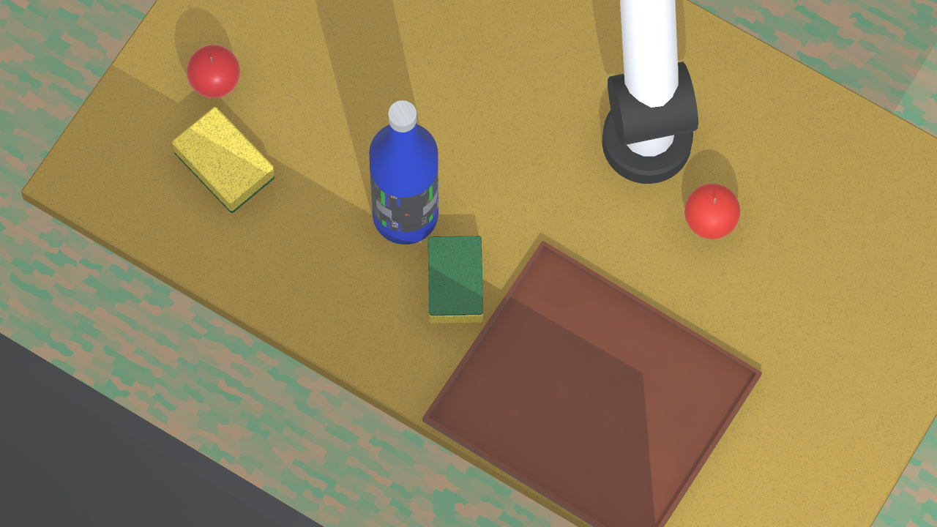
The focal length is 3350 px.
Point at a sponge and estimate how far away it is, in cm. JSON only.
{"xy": [223, 159], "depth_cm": 383.7}
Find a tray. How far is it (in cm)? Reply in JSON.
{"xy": [591, 395], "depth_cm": 377.7}
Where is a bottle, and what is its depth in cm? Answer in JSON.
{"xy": [404, 178], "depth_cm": 365.7}
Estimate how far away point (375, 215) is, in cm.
381.1
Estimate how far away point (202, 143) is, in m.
3.844
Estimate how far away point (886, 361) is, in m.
3.797
